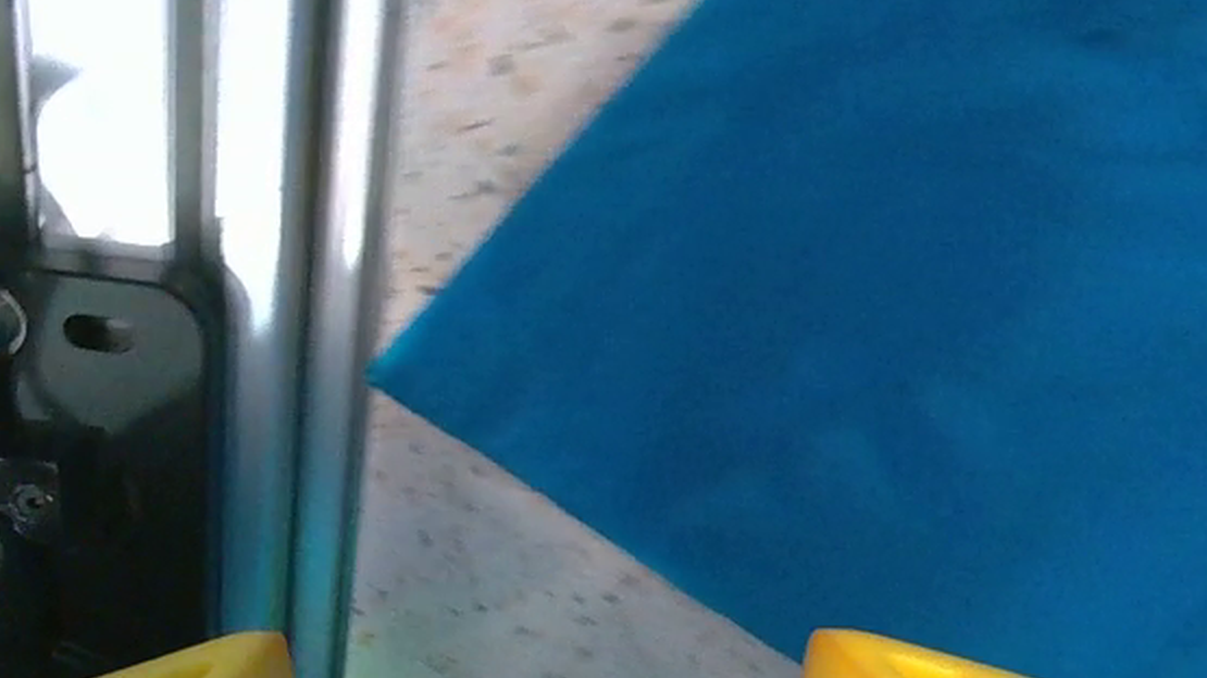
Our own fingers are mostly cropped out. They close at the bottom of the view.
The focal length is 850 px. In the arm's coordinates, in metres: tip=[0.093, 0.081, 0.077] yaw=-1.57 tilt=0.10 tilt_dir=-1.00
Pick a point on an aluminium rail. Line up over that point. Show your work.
Aluminium rail: pixel (303, 261)
Going straight down, the gripper lands at: (513, 403)
Gap right in the image ~ -0.035 m
Gap up in the image ~ 0.026 m
Image right, in the arm's axes = (cos(yaw), sin(yaw)) = (cos(-1.57), sin(-1.57)) = (0.001, -1.000)
Image up, in the arm's axes = (-sin(yaw), cos(yaw)) = (1.000, 0.001)
Move = gap right * image right + gap up * image up = -0.035 * (0.001, -1.000) + 0.026 * (1.000, 0.001) = (0.026, 0.035) m
Goal = tip + move = (0.093, 0.081) + (0.026, 0.035) = (0.119, 0.116) m
Length of the move = sqrt(0.026**2 + 0.035**2) = 0.044 m
Lined up before moving (within 0.02 m)? 0.044 >= 0.02, so no
